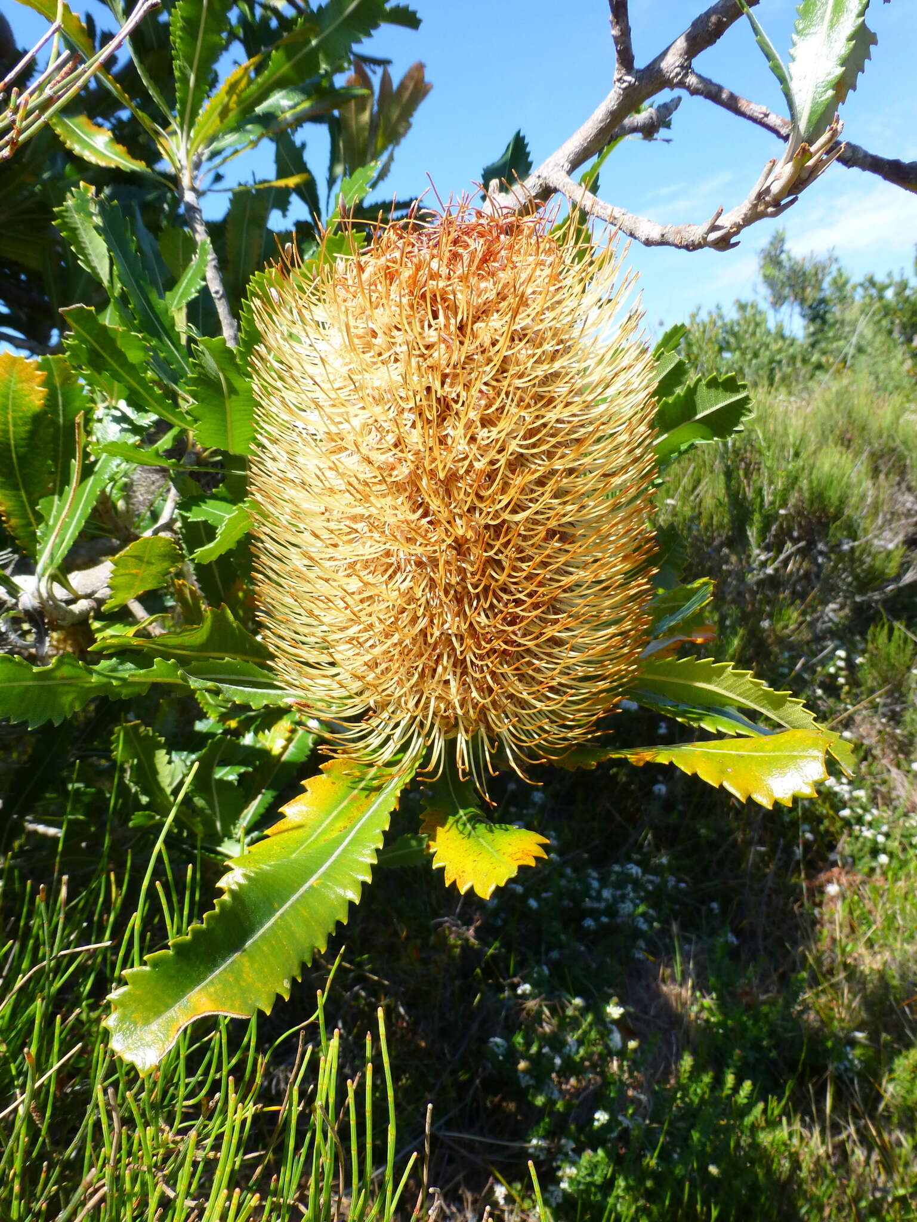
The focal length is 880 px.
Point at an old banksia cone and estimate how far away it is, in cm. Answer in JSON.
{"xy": [454, 491], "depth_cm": 22.4}
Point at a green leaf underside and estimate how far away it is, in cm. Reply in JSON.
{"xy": [262, 915], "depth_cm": 18.8}
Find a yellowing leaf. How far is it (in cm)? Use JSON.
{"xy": [751, 764], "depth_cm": 21.3}
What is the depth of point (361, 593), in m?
0.238
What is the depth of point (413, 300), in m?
0.219
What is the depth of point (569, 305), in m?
0.228
